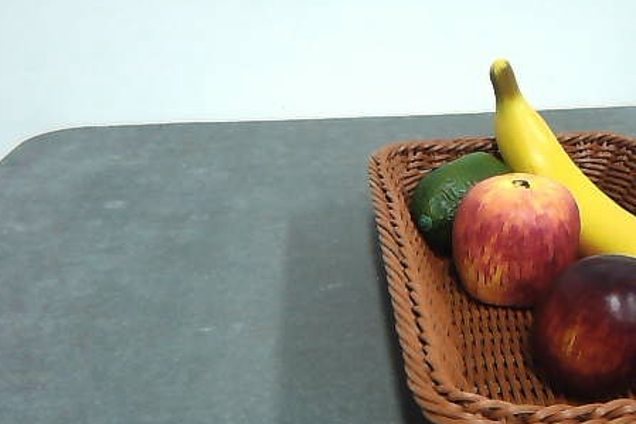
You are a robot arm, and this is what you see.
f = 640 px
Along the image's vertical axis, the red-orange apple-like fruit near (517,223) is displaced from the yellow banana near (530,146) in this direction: down.
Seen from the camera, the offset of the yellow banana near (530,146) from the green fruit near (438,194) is 60 mm to the right, 33 mm up and 17 mm forward.
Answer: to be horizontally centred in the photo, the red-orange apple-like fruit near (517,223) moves left.
